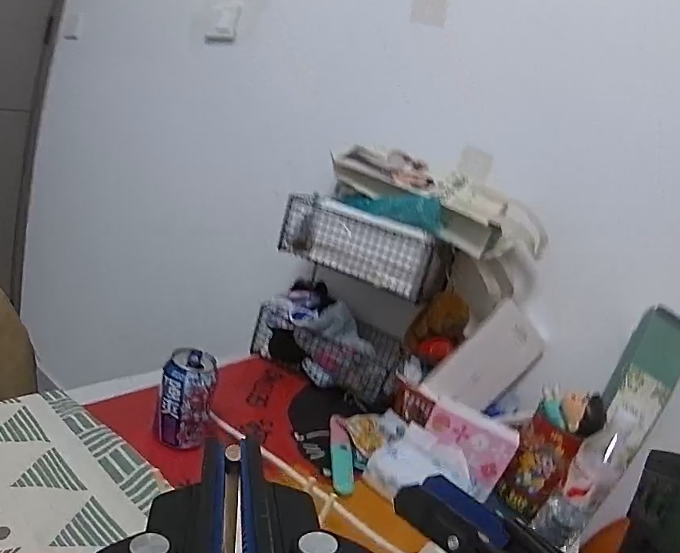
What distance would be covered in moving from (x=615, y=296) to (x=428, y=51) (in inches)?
20.23

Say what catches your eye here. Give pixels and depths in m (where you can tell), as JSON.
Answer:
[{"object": "drink can", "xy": [184, 396], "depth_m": 0.514}, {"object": "single chopstick", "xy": [229, 515]}]

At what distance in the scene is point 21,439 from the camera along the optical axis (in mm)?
432

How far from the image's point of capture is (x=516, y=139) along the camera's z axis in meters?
0.761

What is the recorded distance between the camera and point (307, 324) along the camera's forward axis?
79.6 centimetres

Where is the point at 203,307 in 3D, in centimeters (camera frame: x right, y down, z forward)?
(-32.3, 7.2, 113.3)

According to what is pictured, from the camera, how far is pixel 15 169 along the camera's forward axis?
57.34 inches

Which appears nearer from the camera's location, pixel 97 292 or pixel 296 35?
pixel 296 35

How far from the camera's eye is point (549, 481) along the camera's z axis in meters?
0.608

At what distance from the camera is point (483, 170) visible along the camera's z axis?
0.795 meters

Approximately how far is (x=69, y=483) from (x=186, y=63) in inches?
40.07

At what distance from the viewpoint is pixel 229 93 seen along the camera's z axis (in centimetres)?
104.1

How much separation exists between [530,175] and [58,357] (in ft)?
5.182

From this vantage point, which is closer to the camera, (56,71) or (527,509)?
(527,509)

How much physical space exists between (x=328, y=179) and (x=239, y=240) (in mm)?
258

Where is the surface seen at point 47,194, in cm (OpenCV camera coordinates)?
(-98.7, -30.8, 146.5)

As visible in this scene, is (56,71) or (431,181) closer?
(431,181)

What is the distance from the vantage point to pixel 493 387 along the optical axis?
750mm
